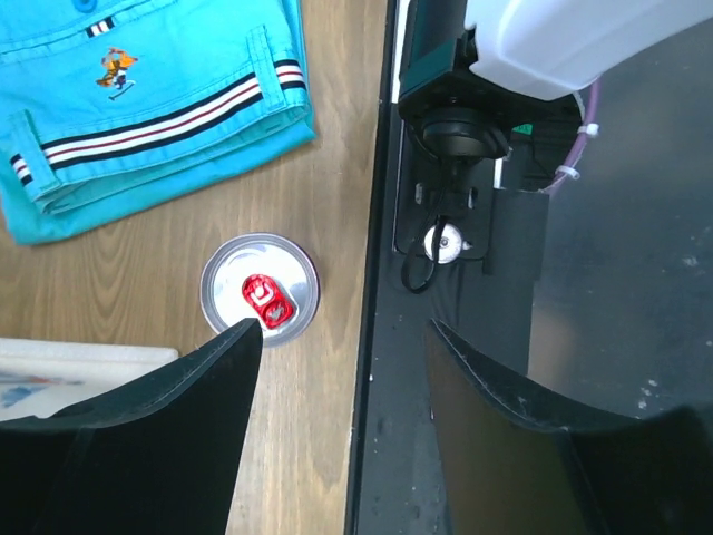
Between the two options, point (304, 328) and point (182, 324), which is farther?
point (182, 324)

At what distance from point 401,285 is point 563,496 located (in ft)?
0.904

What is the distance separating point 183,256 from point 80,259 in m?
0.074

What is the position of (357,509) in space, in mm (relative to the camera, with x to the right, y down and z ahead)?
(-2, 182, 333)

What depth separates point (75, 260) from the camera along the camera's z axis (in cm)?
31.4

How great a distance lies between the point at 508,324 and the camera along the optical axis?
333 millimetres

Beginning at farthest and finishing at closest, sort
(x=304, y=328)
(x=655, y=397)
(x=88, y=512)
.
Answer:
(x=655, y=397) → (x=304, y=328) → (x=88, y=512)

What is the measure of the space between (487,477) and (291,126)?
27.2cm

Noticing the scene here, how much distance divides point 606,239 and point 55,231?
0.405 meters

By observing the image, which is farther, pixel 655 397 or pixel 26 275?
pixel 655 397

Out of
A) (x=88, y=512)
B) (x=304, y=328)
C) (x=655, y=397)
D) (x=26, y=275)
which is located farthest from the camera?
(x=655, y=397)

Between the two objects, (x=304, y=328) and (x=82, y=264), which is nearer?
(x=304, y=328)

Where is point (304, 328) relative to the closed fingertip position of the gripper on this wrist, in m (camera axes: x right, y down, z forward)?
(-0.018, 0.006, 0.043)

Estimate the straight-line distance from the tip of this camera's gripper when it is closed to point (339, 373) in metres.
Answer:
0.189

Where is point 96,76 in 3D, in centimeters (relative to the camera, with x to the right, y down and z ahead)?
(-17.6, -13.1, 28.8)

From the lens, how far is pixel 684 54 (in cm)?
33.4

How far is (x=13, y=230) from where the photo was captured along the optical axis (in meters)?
0.292

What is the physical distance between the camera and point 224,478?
110mm

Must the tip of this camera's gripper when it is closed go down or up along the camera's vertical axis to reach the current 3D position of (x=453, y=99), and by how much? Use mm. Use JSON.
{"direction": "up", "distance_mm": 98}

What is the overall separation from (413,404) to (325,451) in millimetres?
76

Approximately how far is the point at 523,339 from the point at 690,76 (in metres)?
0.243

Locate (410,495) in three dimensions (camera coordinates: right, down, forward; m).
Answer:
(0.039, 0.172, 0.335)

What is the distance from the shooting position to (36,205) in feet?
0.973

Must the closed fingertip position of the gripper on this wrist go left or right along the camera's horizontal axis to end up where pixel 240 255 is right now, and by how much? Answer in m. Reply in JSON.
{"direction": "left", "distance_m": 0.046}

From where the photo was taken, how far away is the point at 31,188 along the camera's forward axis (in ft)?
0.888

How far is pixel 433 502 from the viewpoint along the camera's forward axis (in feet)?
1.103

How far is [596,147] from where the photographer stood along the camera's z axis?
33.3 cm
